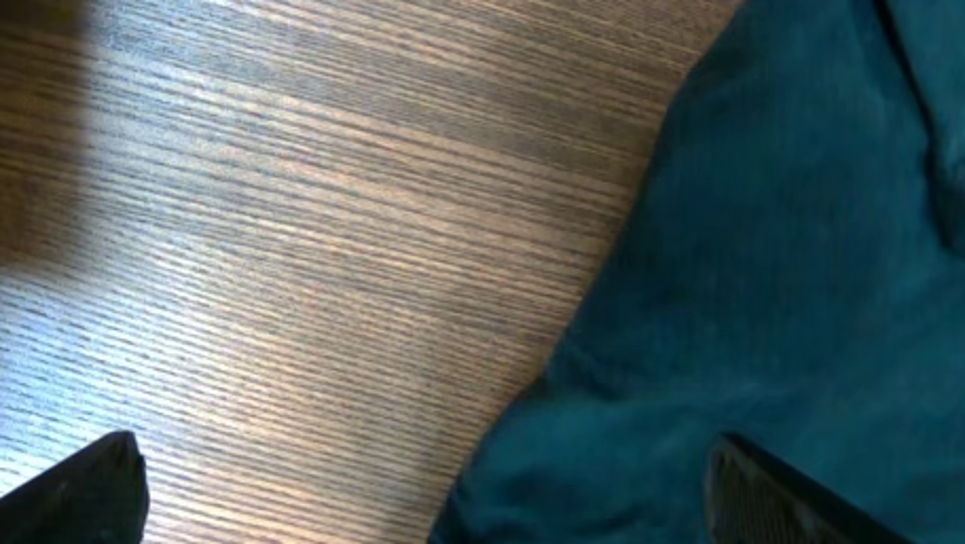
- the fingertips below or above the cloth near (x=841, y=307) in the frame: below
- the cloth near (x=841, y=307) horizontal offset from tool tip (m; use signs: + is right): 0.100
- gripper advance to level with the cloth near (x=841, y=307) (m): 0.069
